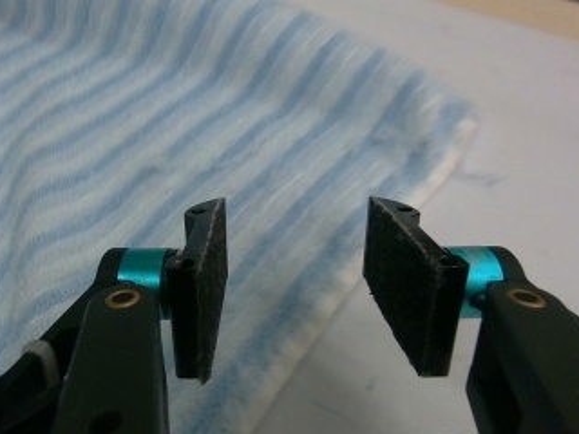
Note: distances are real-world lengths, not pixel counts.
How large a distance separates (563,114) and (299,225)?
4.82 inches

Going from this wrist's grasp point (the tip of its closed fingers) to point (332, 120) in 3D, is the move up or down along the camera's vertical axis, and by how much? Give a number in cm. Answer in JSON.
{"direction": "up", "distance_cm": 4.7}

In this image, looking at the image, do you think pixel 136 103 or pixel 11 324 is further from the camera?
pixel 136 103

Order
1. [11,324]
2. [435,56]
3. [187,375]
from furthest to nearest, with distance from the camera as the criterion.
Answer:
[435,56] → [11,324] → [187,375]

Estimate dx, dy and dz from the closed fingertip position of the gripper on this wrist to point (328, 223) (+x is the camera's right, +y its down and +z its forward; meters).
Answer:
(0.014, -0.004, 0.028)

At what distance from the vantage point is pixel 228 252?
0.438 ft

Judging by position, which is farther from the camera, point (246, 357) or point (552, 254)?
point (552, 254)

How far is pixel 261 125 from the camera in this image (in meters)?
0.163

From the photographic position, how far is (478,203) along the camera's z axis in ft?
0.483

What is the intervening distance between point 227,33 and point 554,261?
0.556 ft

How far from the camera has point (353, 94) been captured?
174 millimetres

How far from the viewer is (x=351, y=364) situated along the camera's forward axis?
0.383 feet

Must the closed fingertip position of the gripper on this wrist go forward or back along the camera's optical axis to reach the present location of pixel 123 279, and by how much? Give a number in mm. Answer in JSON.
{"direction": "back", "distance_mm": 39}

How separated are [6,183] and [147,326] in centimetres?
12.7

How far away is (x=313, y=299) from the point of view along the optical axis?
126 millimetres

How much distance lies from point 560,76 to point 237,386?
0.617 ft

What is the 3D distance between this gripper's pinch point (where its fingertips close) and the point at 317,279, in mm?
24

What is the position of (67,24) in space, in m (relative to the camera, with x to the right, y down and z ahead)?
(-0.116, -0.101, 0.196)

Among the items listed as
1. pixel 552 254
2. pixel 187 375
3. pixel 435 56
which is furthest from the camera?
pixel 435 56

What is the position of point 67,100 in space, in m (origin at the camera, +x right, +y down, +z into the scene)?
(-0.100, -0.053, 0.168)

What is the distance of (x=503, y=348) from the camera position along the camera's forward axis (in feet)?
0.207

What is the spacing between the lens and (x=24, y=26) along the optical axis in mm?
195

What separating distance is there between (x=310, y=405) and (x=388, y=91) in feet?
0.430

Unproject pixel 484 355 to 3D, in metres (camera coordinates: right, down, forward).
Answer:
(0.033, 0.024, 0.071)

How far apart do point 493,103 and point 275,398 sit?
14.8 cm

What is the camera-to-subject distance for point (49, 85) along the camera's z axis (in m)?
0.173
